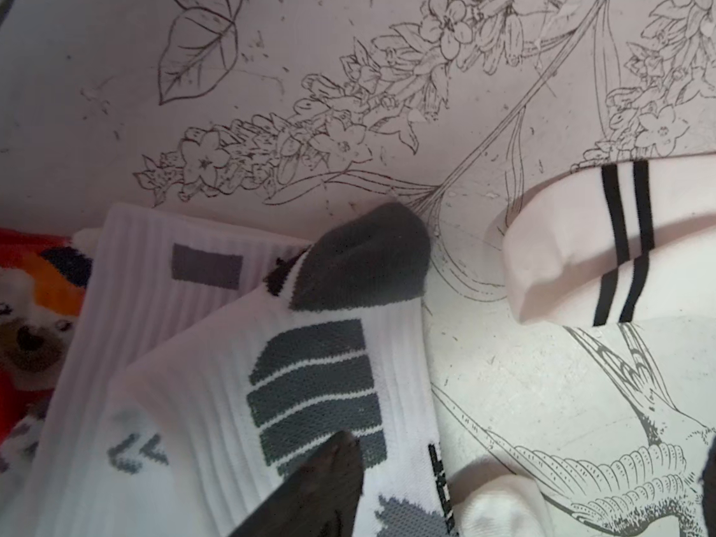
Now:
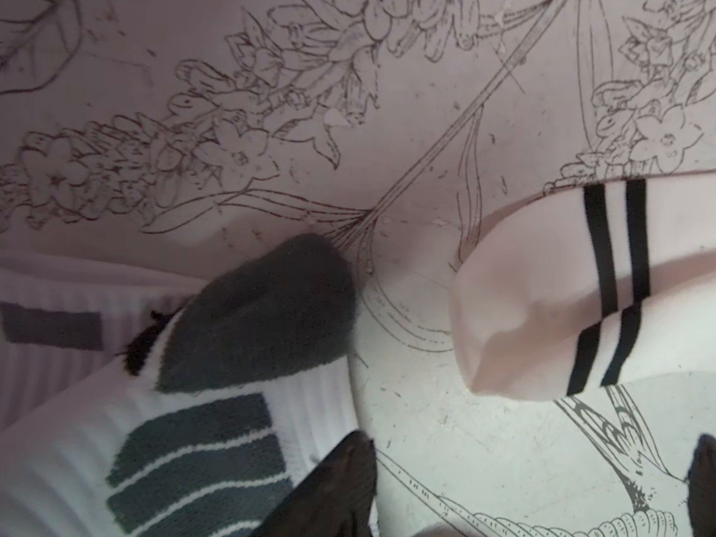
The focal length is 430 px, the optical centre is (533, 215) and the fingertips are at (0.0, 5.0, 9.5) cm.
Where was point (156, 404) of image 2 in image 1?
[289, 319]
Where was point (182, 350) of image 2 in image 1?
[310, 277]
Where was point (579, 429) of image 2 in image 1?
[601, 368]
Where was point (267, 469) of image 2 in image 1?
[361, 384]
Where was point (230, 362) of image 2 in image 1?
[344, 288]
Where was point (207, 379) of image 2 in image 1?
[325, 302]
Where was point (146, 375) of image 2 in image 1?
[283, 296]
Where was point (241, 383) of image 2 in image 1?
[348, 307]
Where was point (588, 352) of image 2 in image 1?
[608, 292]
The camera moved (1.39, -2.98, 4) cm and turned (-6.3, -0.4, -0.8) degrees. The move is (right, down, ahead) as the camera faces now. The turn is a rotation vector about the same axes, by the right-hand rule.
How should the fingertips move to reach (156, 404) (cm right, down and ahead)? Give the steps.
In image 1: (289, 319)
Lens distortion: small
Corrected for the turn = (289, 319) rotated by (6.3, 0.4, 0.8) degrees = (297, 266)
Shift in x = 297 - 156 = 141 px
Pixels from centre = 297 - 533 = -236 px
Depth = (focal length · move right - pixels from centre · move ahead) / shift = (430 · 1.39 - (-236) · 4) / 141 = (597.7 - (-944)) / 141 = 1541.7 / 141 = 10.9 cm
Right of the camera ≈ -9.6 cm
Down from the camera ≈ 4.5 cm
Offset = (right, down, depth) - fingertips = (-9.6, 4.5, 10.9) - (0.0, 5.0, 9.5) = (-9.6, -0.5, 1.4) cm
If I closed now, would that point be between the fingertips? no
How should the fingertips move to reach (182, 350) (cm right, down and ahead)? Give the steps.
In image 1: (310, 277)
Lens distortion: small
Corrected for the turn = (310, 277) rotated by (6.3, 0.4, 0.8) degrees = (315, 226)
Shift in x = 315 - 182 = 133 px
Pixels from centre = 315 - 533 = -218 px
Depth = (focal length · move right - pixels from centre · move ahead) / shift = (430 · 1.39 - (-218) · 4) / 133 = (597.7 - (-872)) / 133 = 1469.7 / 133 = 11.1 cm
Right of the camera ≈ -9.1 cm
Down from the camera ≈ 3.3 cm
Offset = (right, down, depth) - fingertips = (-9.1, 3.3, 11.1) - (0.0, 5.0, 9.5) = (-9.1, -1.7, 1.6) cm
If I closed now, would that point be between the fingertips? no
